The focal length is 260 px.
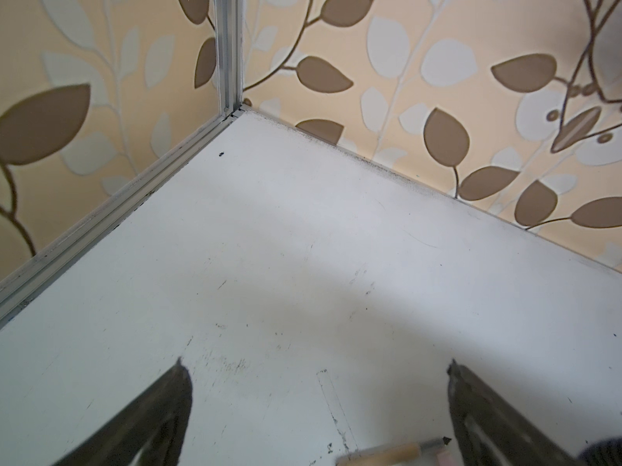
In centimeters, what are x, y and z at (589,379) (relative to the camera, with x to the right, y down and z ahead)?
(37.7, 18.6, 33.8)

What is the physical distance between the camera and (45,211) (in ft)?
1.031

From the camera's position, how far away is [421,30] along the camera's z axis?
0.391 m

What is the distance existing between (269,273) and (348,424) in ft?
0.564

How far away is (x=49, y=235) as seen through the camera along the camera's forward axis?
329mm

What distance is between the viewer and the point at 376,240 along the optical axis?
40.1cm

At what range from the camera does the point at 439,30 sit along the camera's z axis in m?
0.383

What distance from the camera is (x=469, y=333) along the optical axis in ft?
1.114

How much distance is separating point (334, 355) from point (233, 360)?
0.349ft

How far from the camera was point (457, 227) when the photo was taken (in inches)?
18.23

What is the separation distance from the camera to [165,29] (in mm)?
371

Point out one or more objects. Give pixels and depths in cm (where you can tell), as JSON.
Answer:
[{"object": "tan pen", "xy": [385, 453]}, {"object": "metal frame rail", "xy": [69, 238], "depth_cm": 34.7}]

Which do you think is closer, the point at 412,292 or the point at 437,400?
the point at 437,400

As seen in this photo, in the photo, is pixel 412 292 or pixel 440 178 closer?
pixel 412 292

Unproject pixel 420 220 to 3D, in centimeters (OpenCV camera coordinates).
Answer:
(19.4, -2.0, 45.2)

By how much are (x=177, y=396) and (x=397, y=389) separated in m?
0.259

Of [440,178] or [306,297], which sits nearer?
[306,297]

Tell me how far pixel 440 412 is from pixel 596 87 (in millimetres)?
477
